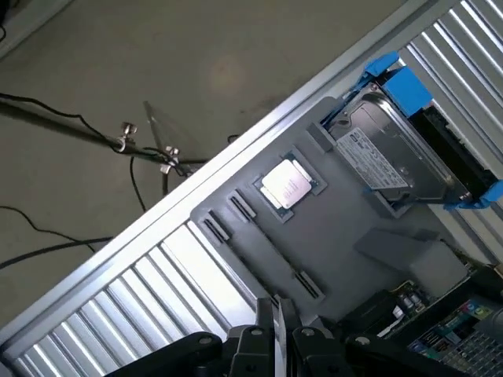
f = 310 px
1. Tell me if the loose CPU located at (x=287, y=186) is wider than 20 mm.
yes
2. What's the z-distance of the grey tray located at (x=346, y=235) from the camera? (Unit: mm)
about 334 mm
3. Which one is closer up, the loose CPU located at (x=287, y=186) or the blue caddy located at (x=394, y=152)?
the blue caddy
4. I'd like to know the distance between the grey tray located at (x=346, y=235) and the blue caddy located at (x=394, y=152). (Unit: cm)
about 14 cm
